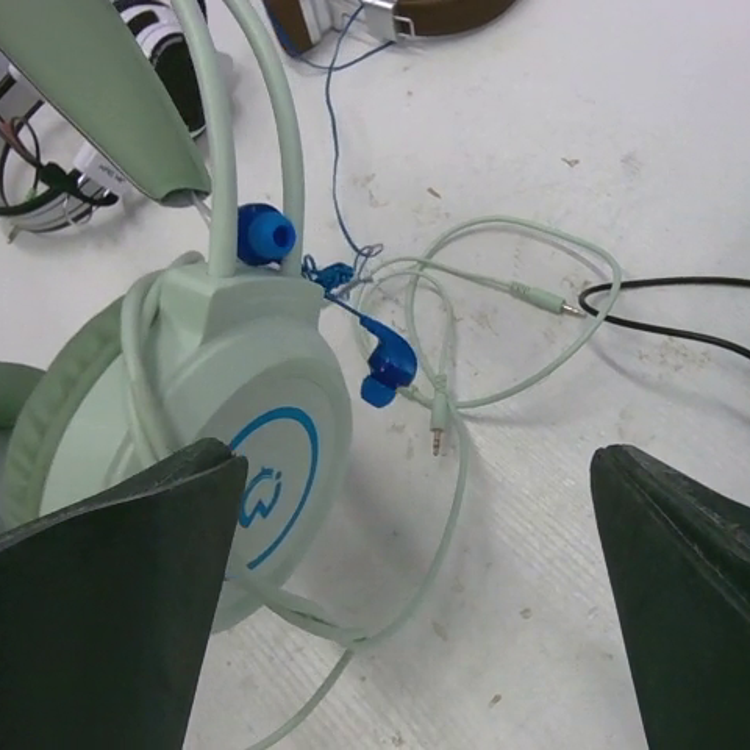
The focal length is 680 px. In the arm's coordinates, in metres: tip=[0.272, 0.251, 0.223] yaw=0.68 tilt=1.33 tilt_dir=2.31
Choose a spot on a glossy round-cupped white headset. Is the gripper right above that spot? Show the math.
Glossy round-cupped white headset: pixel (200, 360)
Going straight down, the gripper lands at: (522, 595)
Offset right in the image ≈ -0.050 m
Offset up in the image ≈ 0.025 m
Image right, in the arm's axes = (cos(yaw), sin(yaw)) = (cos(0.68), sin(0.68)) = (0.778, 0.629)
Image up, in the arm's axes = (-sin(yaw), cos(yaw)) = (-0.629, 0.778)
Move = offset right × image right + offset up × image up = -0.050 × (0.778, 0.629) + 0.025 × (-0.629, 0.778) = (-0.055, -0.012) m
Goal = tip + move = (0.272, 0.251) + (-0.055, -0.012) = (0.217, 0.239) m
Distance to move = √((-0.055)² + (-0.012)²) = 0.056 m
Lined up (within 0.02 m)? 0.056 ≥ 0.02, so no
